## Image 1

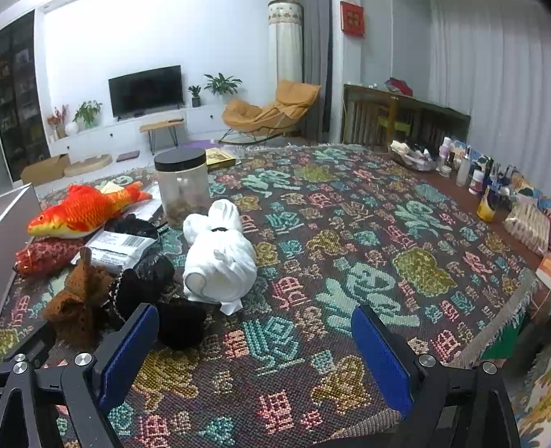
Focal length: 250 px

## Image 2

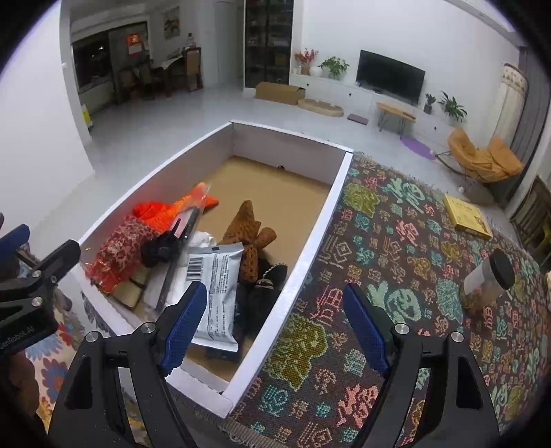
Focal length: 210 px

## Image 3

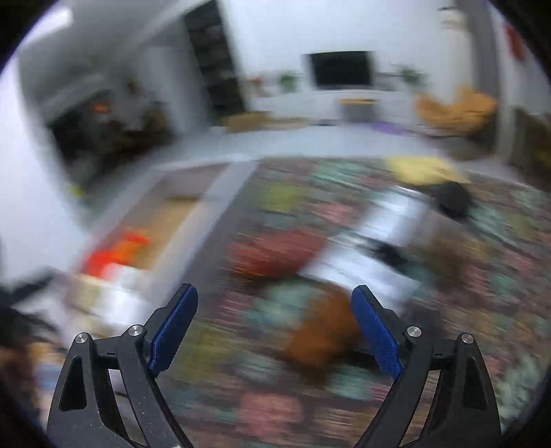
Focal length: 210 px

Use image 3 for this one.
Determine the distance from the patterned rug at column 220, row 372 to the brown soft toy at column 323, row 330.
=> 15.1cm
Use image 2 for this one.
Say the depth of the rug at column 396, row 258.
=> 33.8cm
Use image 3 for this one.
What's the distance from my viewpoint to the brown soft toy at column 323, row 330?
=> 19.8cm
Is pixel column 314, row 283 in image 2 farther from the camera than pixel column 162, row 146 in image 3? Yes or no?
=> no
